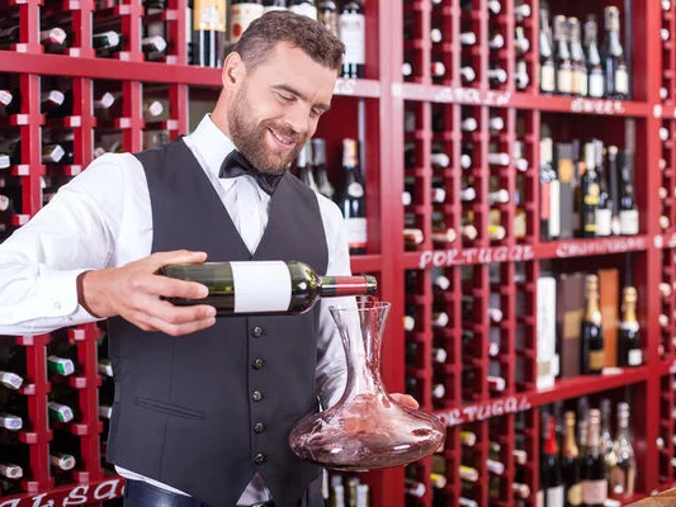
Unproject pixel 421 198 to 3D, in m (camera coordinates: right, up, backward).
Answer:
(0.26, 0.17, -2.93)

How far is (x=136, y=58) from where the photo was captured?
7.29ft

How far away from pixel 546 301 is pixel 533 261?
0.66ft

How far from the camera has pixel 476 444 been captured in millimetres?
3163

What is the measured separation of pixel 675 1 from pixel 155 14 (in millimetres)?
2456

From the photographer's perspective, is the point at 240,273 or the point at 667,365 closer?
the point at 240,273

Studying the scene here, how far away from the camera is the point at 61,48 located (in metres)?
2.20

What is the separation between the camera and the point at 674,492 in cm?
175

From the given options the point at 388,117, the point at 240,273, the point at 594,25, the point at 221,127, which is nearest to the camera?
the point at 240,273

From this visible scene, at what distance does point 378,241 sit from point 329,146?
444mm

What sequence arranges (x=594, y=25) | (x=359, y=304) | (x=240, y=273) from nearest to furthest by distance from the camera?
(x=240, y=273)
(x=359, y=304)
(x=594, y=25)

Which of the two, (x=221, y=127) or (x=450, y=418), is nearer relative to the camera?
(x=221, y=127)

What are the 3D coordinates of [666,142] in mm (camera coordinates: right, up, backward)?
(1346, 455, -3836)

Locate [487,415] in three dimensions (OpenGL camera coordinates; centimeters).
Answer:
(50, -54, -311)

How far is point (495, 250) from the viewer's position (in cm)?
311

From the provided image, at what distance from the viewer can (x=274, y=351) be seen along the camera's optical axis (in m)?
1.74

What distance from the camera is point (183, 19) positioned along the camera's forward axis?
7.61 ft

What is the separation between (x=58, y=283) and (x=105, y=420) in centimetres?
108

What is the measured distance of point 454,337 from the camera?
3.04m

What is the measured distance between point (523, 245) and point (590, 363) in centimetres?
67

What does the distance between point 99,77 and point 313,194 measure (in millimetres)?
590

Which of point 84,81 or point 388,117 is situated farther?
point 388,117

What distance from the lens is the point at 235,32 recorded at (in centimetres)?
251
